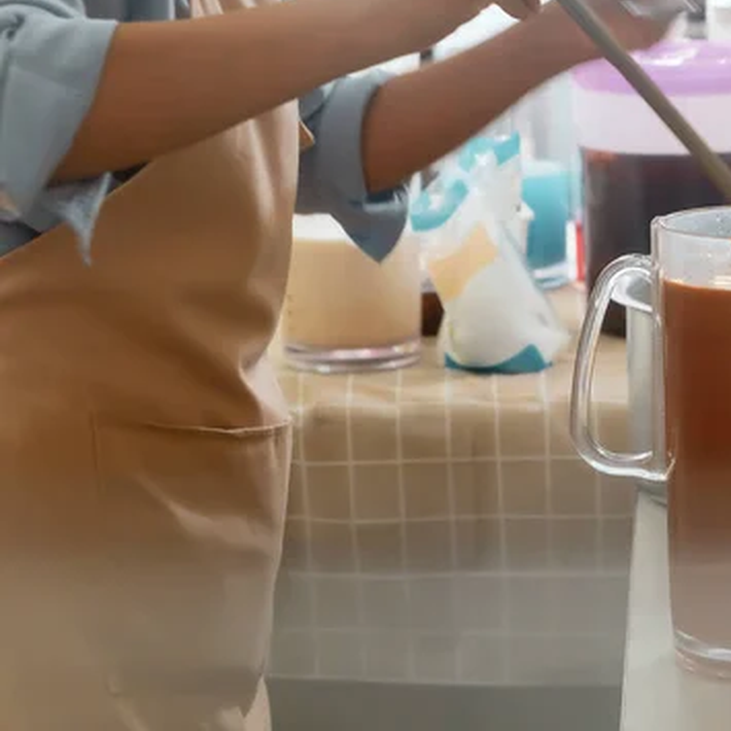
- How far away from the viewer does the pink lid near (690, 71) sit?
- 218 centimeters.
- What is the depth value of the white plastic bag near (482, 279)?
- 218 centimeters.
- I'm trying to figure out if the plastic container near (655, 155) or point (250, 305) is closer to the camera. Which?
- Point (250, 305).
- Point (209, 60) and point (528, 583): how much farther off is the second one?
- 59 centimeters.
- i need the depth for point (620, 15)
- 179 centimeters.
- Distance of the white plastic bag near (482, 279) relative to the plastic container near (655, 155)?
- 18 centimeters.
